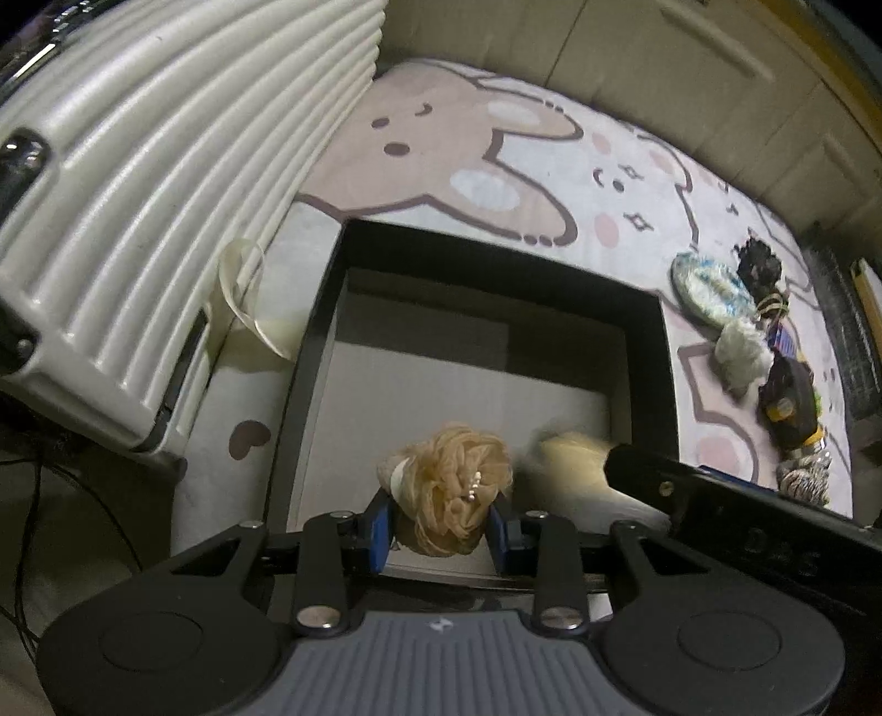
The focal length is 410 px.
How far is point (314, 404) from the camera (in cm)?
22.0
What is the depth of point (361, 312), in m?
0.256
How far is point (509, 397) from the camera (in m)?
0.258
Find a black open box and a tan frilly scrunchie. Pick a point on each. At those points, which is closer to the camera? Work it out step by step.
Black open box: at (496, 259), depth ~ 22.3 cm
Tan frilly scrunchie: at (452, 496), depth ~ 12.7 cm
Comparison: 12.7 < 22.3
Answer: tan frilly scrunchie
